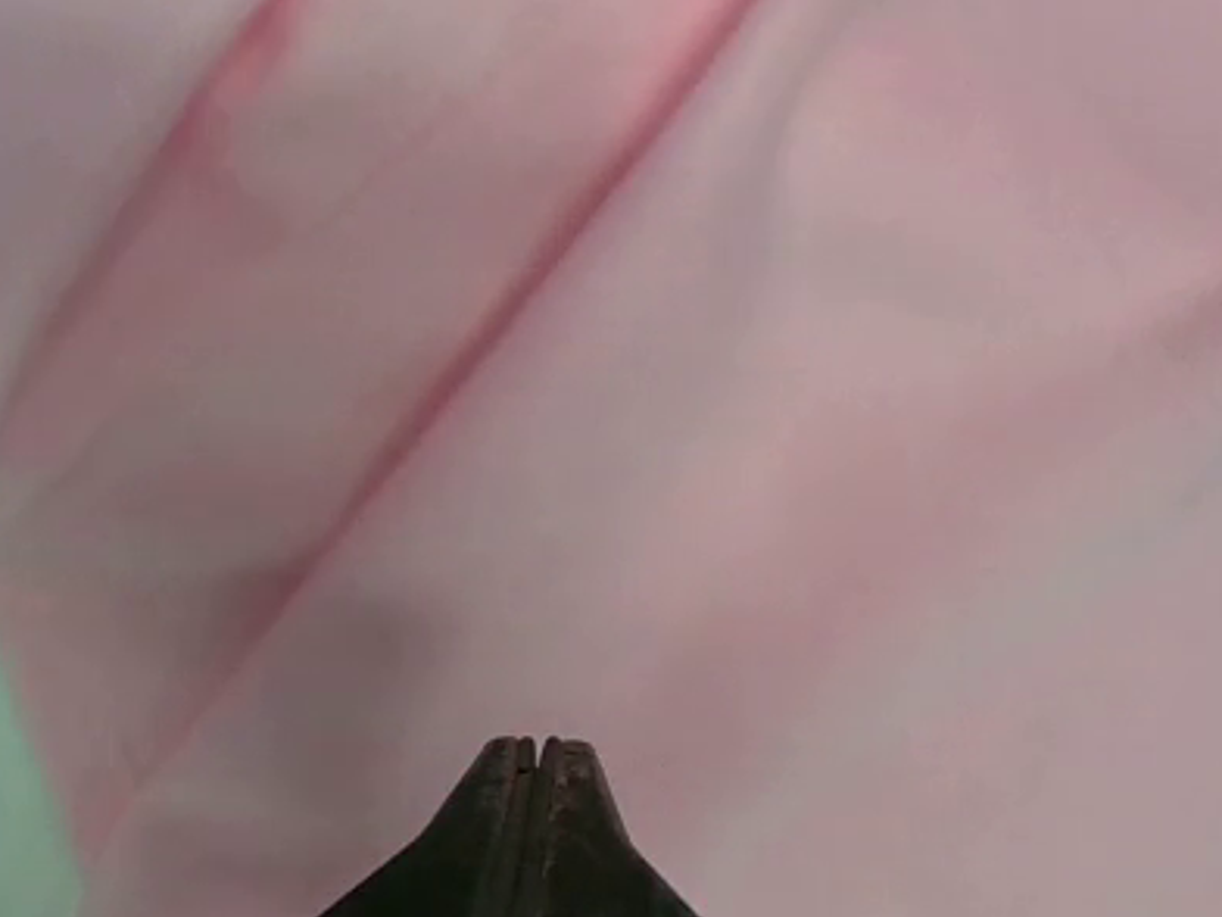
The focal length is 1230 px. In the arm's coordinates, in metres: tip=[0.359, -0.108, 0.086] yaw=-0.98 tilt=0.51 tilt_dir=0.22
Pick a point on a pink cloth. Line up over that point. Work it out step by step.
Pink cloth: pixel (942, 360)
Going straight down, the gripper lands at: (473, 562)
Gap right in the picture ~ 0.083 m
Gap up in the picture ~ 0.034 m
Picture right, in the arm's axes = (cos(yaw), sin(yaw)) = (cos(-0.98), sin(-0.98)) = (0.557, -0.830)
Picture up, in the arm's axes = (-sin(yaw), cos(yaw)) = (0.830, 0.557)
Move = gap right * picture right + gap up * picture up = 0.083 * (0.557, -0.830) + 0.034 * (0.830, 0.557) = (0.074, -0.050) m
New position = tip + move = (0.359, -0.108) + (0.074, -0.050) = (0.433, -0.158) m
Length of the move = sqrt(0.074**2 + (-0.050)**2) = 0.089 m
Lined up before moving (within 0.02 m)? 0.089 >= 0.02, so no
